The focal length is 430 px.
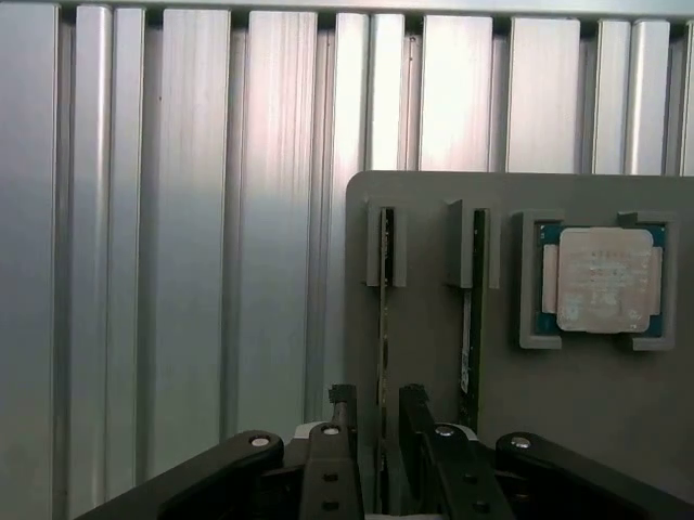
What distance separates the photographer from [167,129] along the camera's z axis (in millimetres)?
197

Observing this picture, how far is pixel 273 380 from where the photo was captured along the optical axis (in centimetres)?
19.8

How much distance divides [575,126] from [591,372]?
111 mm

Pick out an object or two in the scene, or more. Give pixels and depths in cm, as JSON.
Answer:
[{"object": "silver processor chip", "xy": [603, 278], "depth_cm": 17.3}, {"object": "ram", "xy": [383, 315], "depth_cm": 16.8}]

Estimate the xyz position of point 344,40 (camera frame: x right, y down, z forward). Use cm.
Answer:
(-0.1, -10.3, 19.5)

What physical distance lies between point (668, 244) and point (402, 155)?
0.384 feet

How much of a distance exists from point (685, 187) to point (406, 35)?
0.143 metres

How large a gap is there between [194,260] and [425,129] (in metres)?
0.122

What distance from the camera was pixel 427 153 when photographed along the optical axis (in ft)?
0.638

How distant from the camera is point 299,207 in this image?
0.197 metres

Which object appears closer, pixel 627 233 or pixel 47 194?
pixel 627 233

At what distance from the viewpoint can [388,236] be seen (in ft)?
0.552

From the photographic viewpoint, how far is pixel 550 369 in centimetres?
18.6

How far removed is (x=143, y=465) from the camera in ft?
0.662

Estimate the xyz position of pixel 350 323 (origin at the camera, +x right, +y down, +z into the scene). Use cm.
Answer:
(0.2, 2.6, 19.1)

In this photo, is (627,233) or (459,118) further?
(459,118)

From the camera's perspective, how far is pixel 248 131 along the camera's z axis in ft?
0.646
